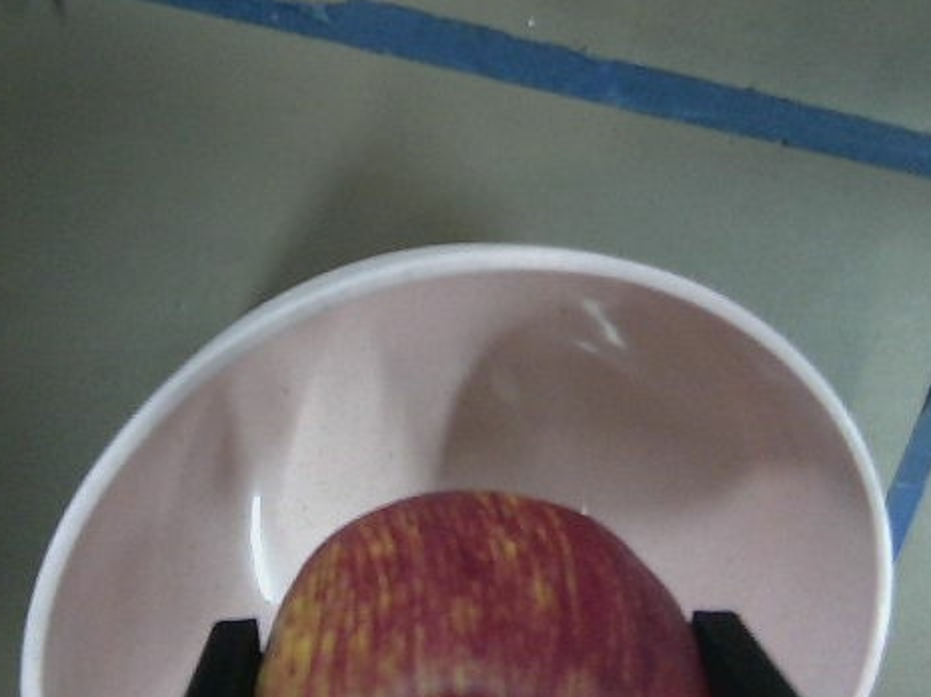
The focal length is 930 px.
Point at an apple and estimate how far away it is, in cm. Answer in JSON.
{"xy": [475, 645], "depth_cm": 11.4}
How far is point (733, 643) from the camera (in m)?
0.139
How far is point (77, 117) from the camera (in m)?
0.186
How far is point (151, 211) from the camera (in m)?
0.194
